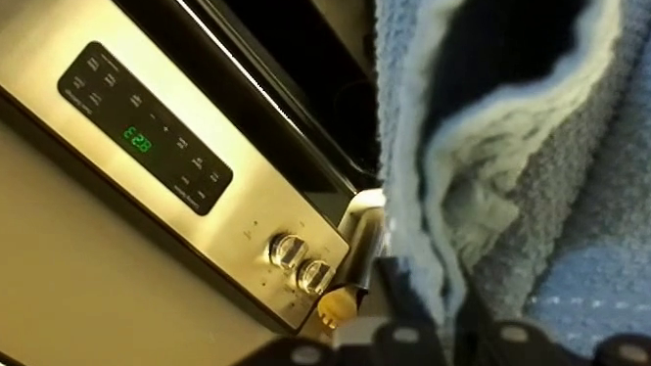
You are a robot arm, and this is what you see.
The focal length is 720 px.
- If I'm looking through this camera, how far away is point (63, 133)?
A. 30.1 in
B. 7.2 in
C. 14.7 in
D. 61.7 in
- A
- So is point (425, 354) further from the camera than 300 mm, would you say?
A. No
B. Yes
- A
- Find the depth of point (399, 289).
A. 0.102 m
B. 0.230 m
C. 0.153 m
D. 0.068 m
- C
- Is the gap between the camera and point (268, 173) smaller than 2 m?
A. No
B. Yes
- B
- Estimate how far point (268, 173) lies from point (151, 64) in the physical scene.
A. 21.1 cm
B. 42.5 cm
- A
